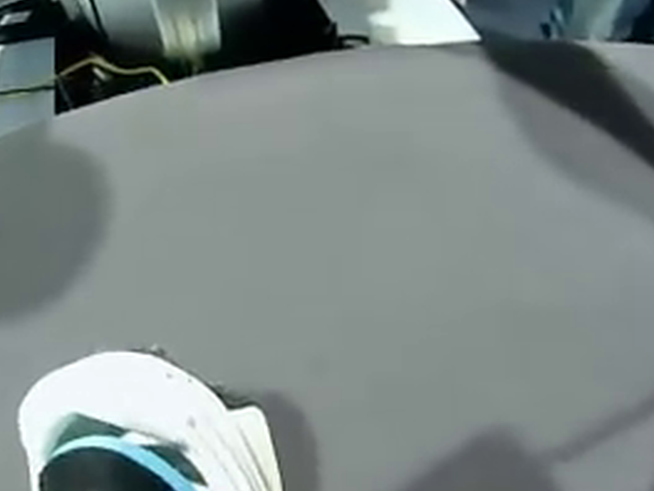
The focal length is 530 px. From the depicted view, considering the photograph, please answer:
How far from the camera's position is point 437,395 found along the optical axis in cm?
25.0

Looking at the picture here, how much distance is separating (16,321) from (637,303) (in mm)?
370

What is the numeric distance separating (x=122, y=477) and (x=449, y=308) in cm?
19.5

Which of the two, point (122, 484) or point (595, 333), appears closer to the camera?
point (122, 484)

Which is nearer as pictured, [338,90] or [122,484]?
[122,484]

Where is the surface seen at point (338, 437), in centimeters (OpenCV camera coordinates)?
(0.7, 9.0, 23.7)

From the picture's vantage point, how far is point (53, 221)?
284mm

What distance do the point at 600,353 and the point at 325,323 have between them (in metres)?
0.161

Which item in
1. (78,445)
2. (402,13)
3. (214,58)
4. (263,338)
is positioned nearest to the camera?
(78,445)

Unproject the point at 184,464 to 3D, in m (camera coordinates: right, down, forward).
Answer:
(-0.038, 0.059, 0.130)

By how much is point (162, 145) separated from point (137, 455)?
0.762ft

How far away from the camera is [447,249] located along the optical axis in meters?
0.291

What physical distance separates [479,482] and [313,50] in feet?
2.190

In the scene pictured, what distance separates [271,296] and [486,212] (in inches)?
5.47

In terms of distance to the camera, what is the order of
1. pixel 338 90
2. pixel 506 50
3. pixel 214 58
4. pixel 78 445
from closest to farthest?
1. pixel 78 445
2. pixel 338 90
3. pixel 506 50
4. pixel 214 58

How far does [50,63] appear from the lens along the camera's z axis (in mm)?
666

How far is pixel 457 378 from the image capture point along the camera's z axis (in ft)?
0.838

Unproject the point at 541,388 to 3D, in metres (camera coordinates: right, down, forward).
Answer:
(0.116, 0.070, 0.257)

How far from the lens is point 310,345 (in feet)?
0.845

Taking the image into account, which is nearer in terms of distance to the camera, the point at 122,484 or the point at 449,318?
the point at 122,484

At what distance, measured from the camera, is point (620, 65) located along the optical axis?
404mm

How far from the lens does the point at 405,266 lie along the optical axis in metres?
0.284

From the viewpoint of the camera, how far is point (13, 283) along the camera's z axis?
0.860 feet
